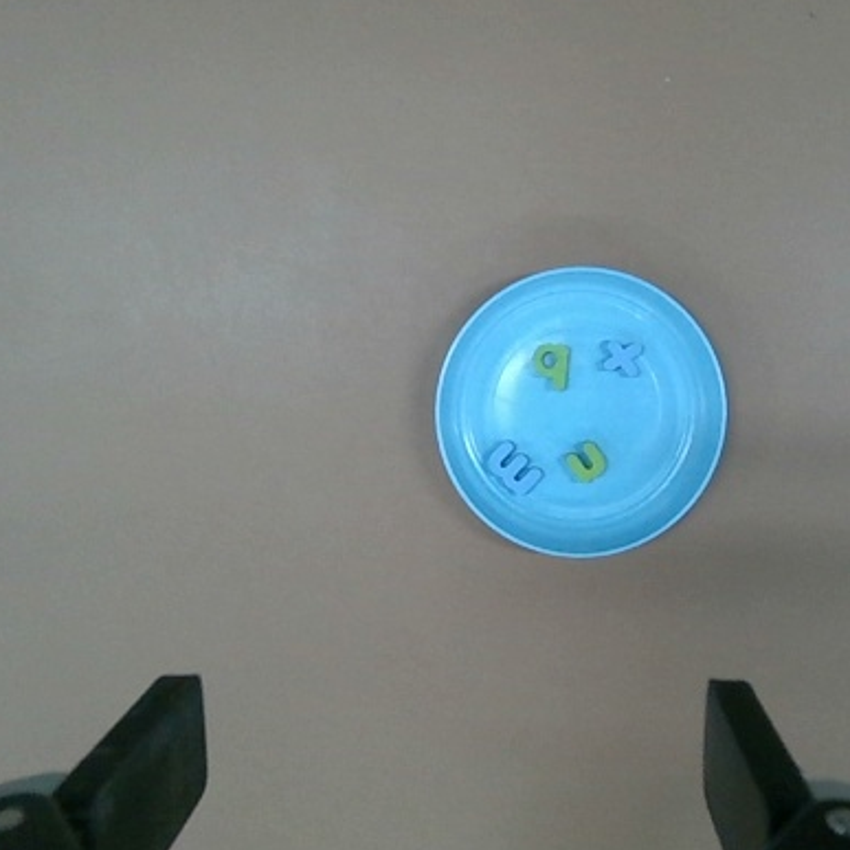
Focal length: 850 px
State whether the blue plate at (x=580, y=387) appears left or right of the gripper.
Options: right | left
right

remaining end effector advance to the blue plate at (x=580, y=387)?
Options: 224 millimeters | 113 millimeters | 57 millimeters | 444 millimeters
444 millimeters

